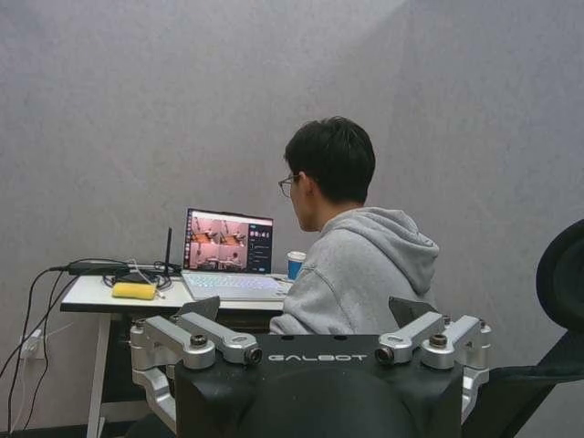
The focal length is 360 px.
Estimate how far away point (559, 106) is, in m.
1.039
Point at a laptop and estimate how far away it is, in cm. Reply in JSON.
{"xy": [227, 242], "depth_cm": 135.6}
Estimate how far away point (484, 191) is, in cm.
124.0
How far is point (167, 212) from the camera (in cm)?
145.5
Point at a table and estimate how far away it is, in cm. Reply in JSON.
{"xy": [100, 294], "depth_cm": 99.6}
